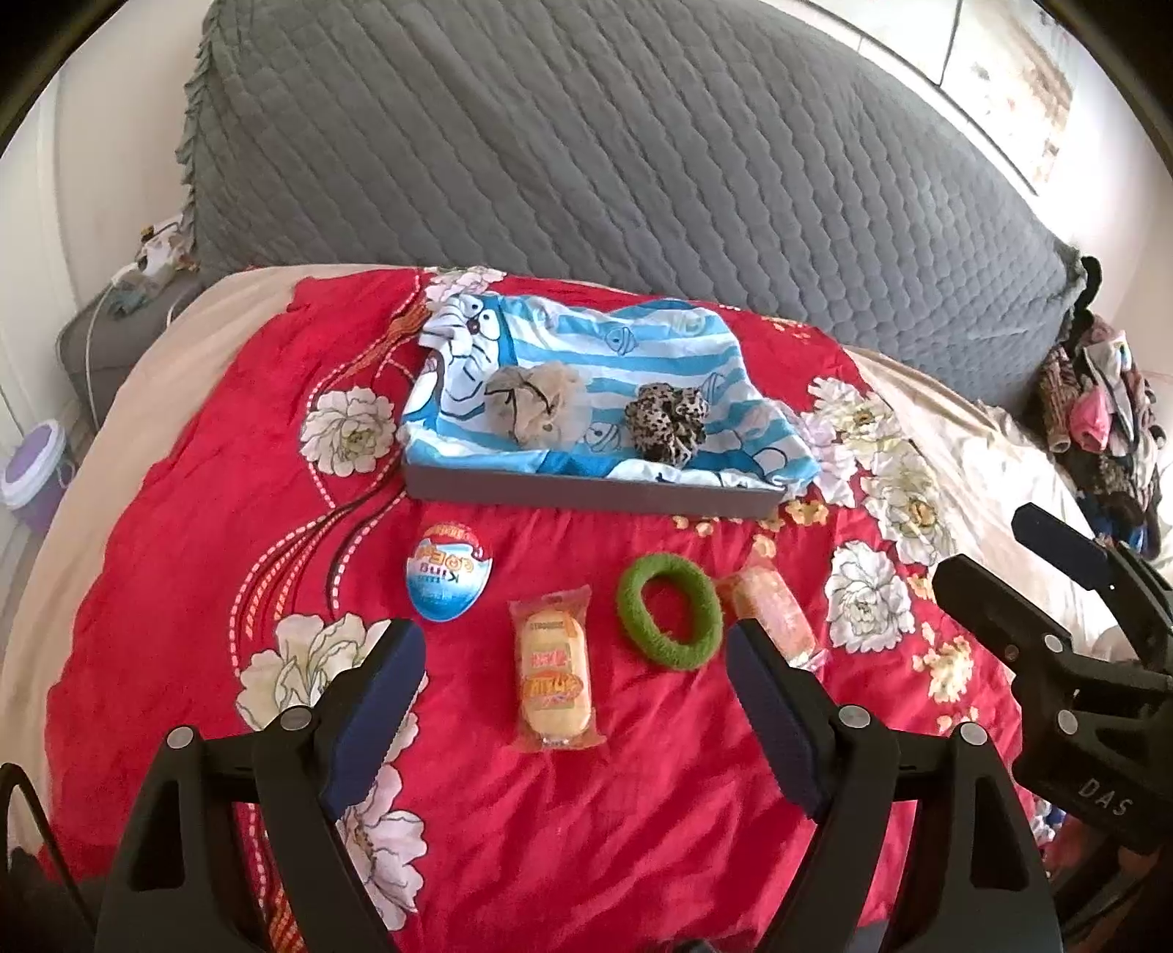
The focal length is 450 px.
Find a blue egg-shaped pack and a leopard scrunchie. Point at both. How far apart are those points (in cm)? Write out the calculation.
Blue egg-shaped pack: at (449, 572), depth ~ 23.8 cm
Leopard scrunchie: at (666, 424), depth ~ 33.1 cm
Offset across the image ~ 16.6 cm
Depth offset = 33.1 - 23.8 = 9.3 cm
Distance = sqrt(offset across the image**2 + depth offset**2) = sqrt(16.6**2 + 9.3**2) = 19.0 cm
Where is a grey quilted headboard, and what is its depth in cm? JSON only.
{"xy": [624, 169], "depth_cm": 47.8}
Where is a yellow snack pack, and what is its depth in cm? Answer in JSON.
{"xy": [554, 674], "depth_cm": 22.3}
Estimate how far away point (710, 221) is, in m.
0.526
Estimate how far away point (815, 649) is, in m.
0.252
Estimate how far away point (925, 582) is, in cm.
29.4
